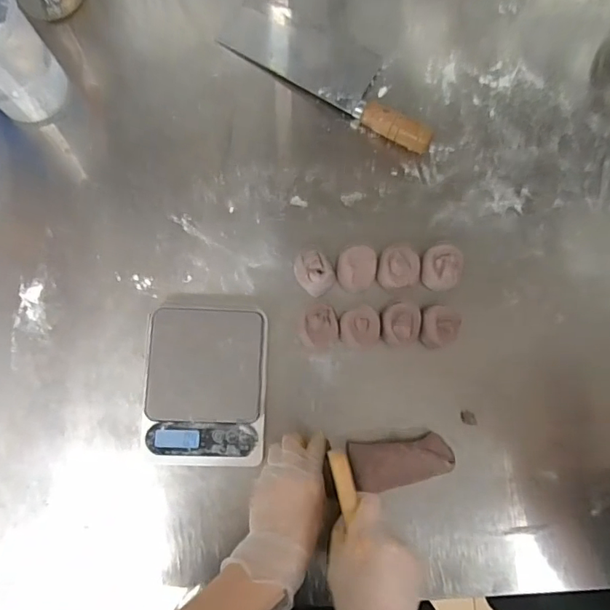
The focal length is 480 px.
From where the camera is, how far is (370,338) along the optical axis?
545 millimetres

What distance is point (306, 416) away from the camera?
55.7 centimetres

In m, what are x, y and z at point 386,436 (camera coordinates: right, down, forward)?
(0.096, 0.153, 0.566)

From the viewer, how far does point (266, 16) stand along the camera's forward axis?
64.0cm

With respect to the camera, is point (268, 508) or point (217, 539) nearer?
point (268, 508)

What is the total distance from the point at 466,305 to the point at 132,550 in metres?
0.471

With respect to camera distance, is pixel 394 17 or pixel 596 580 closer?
pixel 596 580

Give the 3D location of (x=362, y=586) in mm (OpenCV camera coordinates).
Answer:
(47, 231, 398)

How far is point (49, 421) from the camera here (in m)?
0.543

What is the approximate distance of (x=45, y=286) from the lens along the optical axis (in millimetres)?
569

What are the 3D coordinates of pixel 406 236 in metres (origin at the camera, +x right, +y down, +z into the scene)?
(0.124, -0.083, 0.590)

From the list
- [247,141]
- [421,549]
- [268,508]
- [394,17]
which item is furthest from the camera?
[394,17]

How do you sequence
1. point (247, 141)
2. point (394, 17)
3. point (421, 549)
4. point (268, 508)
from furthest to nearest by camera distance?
point (394, 17)
point (247, 141)
point (421, 549)
point (268, 508)

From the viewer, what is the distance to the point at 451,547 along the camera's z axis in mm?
536

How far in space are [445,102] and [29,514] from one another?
0.689 meters

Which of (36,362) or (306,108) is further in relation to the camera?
(306,108)

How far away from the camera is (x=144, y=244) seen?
579mm

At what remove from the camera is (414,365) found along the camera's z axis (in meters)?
0.574

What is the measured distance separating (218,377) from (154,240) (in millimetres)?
186

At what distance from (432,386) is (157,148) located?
0.443 m

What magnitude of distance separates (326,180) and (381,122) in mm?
93

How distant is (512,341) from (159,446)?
0.421 m

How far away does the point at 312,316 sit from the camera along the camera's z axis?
539 millimetres
